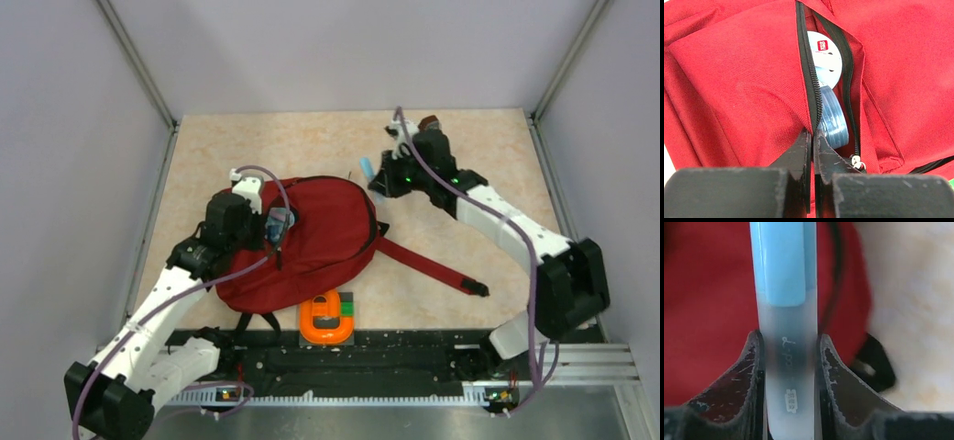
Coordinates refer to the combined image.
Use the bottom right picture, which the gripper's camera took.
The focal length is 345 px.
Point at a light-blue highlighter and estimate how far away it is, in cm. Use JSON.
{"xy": [783, 299], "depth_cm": 12.6}
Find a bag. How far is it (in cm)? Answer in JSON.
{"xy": [666, 291], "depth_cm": 29.4}
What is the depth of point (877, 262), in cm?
31.8
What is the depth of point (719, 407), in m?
0.07
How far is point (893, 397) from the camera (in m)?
0.30
